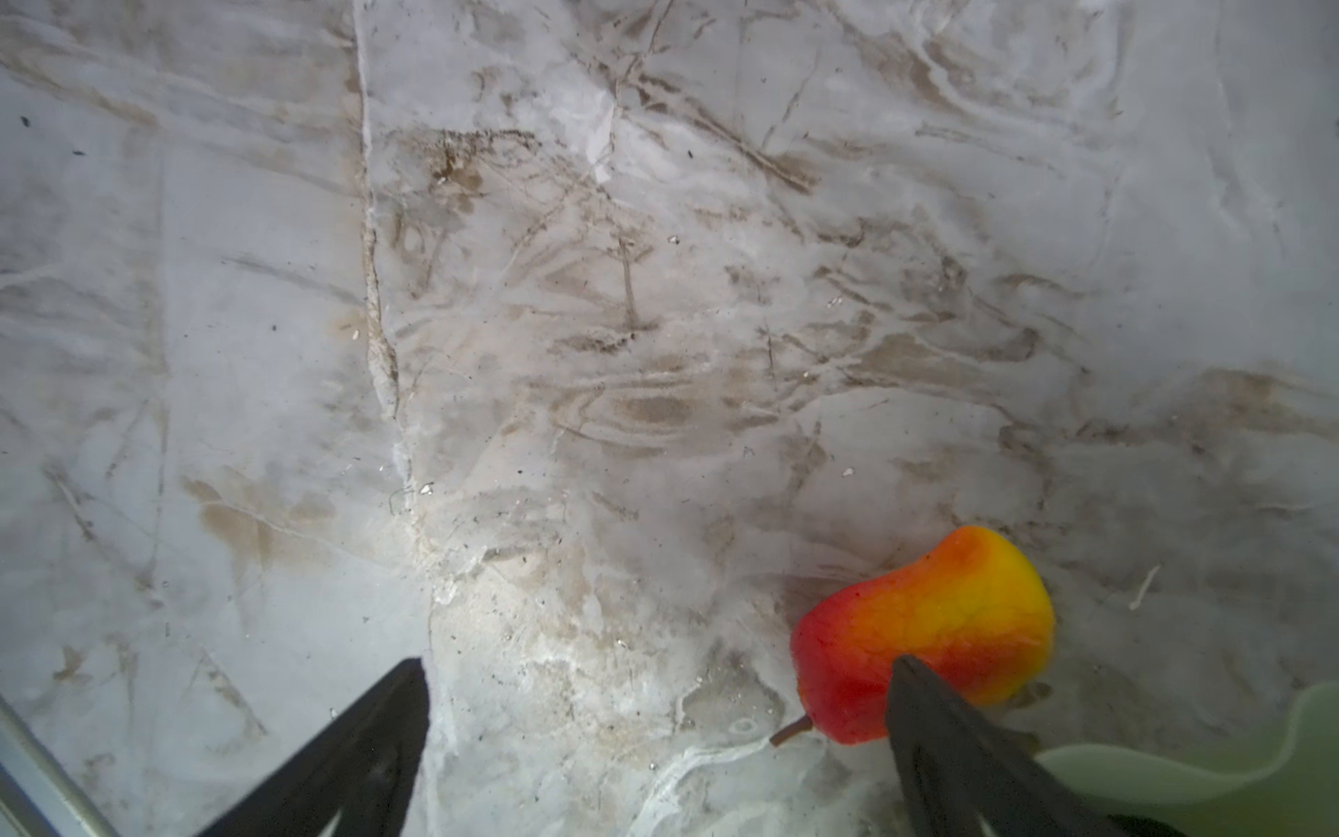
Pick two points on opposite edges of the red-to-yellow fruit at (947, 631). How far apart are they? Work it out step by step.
True span: about 7.7 cm
Edge pixels: (804, 706), (1041, 582)
Span in the image = sqrt((1041 - 804)^2 + (706 - 582)^2) = 267 px
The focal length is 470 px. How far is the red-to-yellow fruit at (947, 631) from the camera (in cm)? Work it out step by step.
Distance from the camera = focal length * true span / span in the image = 470 * 7.7 / 267 = 13.6 cm
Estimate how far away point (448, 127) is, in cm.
18.2
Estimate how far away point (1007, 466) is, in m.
0.169
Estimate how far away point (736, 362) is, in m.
0.174
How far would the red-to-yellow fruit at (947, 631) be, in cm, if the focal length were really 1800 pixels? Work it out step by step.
Distance from the camera = focal length * true span / span in the image = 1800 * 7.7 / 267 = 51.9 cm
